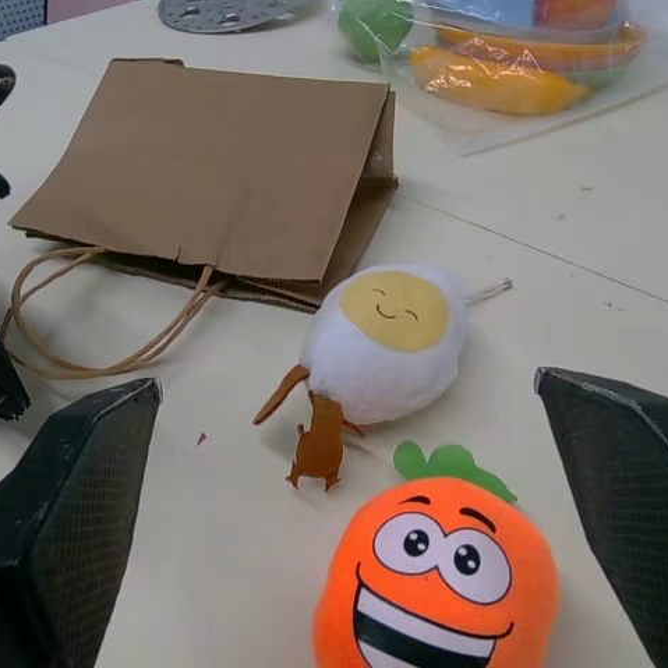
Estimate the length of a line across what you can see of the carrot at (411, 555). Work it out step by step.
Actual span ~ 6.6 cm
Edges: (335, 555), (551, 555)
Span in the image = 551 - 335 = 216 px
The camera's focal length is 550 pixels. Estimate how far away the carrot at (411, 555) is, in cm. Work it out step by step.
Distance from the camera = focal length * actual span / span in the image = 550 * 6.6 / 216 = 16.8 cm
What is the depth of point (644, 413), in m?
0.073
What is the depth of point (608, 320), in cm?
29.2
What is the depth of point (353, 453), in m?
0.236
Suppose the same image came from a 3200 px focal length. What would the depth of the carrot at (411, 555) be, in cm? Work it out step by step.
Distance from the camera = focal length * actual span / span in the image = 3200 * 6.6 / 216 = 97.8 cm
